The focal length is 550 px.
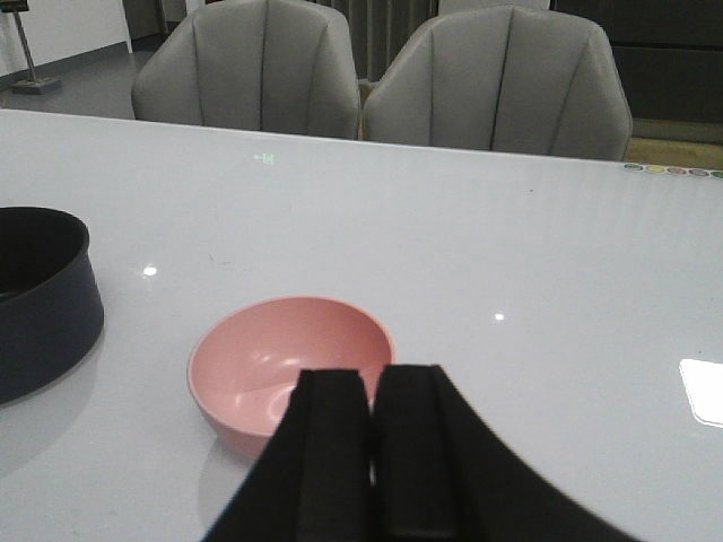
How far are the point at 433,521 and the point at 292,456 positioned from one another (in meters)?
0.023

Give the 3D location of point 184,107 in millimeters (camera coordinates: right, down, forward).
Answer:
(-368, -319, 1186)

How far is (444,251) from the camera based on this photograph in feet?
1.969

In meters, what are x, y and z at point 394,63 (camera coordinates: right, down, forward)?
(0.071, -0.378, 1.084)

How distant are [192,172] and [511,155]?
18.37 inches

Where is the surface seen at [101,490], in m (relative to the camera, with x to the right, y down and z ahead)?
(-0.160, 0.145, 0.349)

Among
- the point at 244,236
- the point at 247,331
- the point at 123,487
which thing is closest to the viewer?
the point at 123,487

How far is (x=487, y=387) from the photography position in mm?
426

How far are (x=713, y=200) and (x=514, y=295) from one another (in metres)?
0.359

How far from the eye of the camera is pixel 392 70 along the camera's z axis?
42.28 inches

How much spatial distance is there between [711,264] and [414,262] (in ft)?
0.996

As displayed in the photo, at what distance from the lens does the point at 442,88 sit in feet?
3.584

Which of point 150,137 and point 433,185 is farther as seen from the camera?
point 150,137

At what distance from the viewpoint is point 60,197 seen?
717 mm

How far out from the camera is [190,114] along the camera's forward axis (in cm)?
119.5

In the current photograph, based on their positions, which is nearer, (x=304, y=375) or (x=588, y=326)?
(x=304, y=375)

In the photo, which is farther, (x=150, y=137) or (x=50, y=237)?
(x=150, y=137)

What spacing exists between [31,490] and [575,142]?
37.30 inches

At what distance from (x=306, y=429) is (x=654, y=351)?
0.451 metres

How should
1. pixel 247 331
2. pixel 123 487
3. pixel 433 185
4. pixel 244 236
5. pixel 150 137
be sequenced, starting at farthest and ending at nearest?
pixel 150 137 > pixel 433 185 > pixel 244 236 > pixel 247 331 > pixel 123 487

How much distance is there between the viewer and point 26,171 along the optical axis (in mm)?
789

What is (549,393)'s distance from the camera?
1.381 feet

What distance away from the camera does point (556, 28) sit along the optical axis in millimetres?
1029
